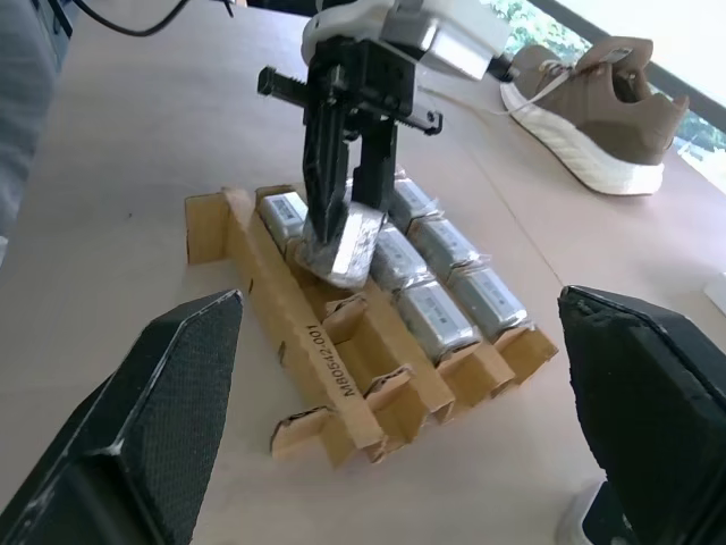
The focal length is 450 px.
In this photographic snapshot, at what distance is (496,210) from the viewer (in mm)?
422

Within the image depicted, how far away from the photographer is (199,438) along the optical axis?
0.075 meters

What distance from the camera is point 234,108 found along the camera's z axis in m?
0.412

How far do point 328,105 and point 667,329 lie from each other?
187 mm

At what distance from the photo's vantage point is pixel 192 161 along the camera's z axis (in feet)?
1.144

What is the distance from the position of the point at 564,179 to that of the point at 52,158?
1.578 feet

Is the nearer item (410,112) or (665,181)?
(410,112)

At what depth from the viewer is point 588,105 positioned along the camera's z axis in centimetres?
46.1

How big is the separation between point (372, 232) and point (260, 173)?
157 mm

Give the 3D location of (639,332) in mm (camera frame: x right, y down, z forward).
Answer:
(45, 10, 72)

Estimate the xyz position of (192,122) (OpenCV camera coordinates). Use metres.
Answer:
(-0.142, -0.128, 0.383)

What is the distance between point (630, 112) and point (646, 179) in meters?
0.075

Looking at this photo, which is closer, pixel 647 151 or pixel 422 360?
pixel 422 360

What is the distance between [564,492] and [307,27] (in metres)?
0.283

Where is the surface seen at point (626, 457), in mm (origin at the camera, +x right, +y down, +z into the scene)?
(44, 31, 73)

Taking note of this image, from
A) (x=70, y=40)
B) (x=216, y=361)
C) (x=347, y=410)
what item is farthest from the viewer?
(x=70, y=40)

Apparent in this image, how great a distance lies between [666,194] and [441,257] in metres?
0.396

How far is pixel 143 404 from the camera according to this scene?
0.060 metres

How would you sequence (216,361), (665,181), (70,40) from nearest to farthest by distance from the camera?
(216,361)
(70,40)
(665,181)

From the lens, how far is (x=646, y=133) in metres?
0.441

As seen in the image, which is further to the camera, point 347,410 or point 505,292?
point 505,292

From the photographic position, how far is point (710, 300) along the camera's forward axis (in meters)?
0.395

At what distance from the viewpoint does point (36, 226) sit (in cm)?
27.4
